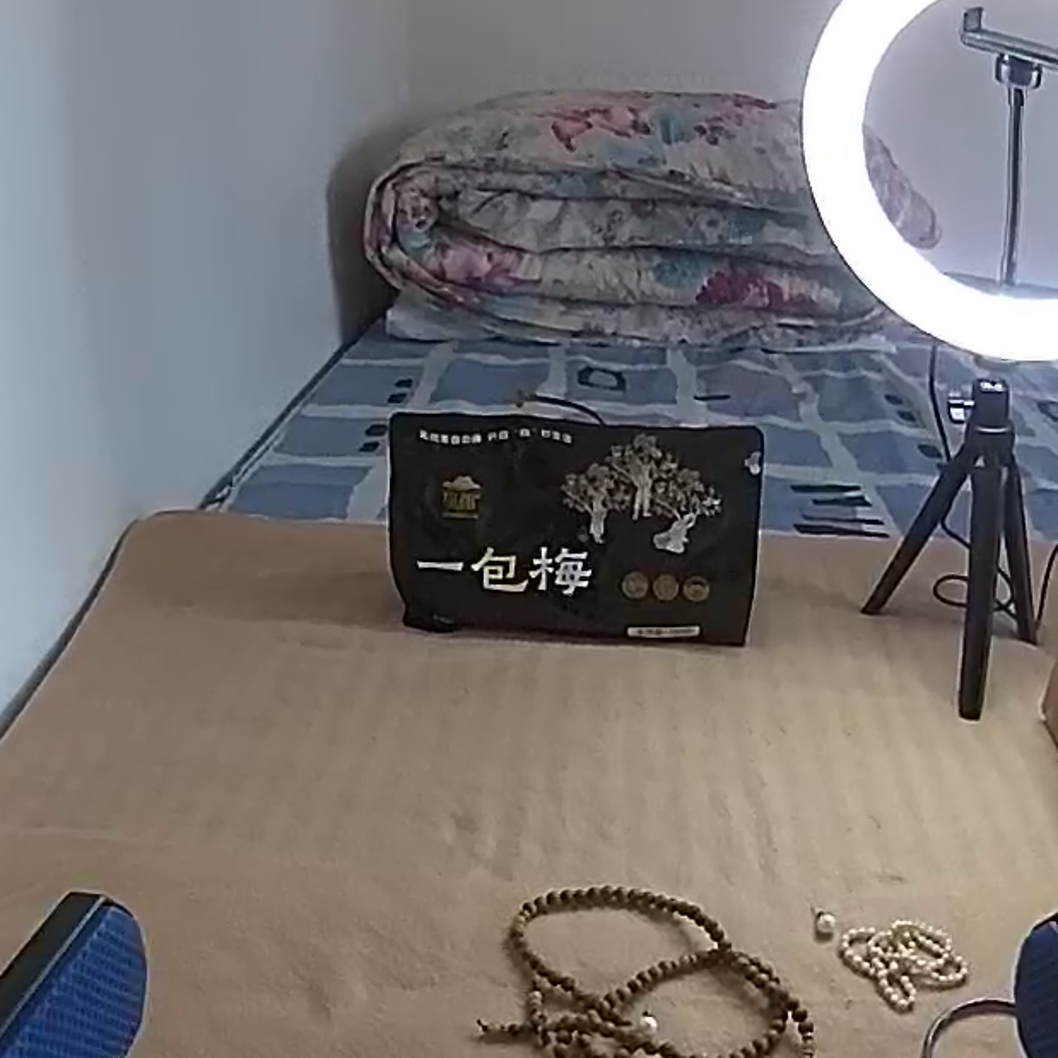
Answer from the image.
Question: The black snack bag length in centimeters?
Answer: 23.8

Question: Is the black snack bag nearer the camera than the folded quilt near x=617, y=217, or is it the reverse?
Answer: black snack bag

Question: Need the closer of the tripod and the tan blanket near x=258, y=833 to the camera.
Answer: tan blanket

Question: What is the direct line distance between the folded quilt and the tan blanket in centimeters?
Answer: 101.1

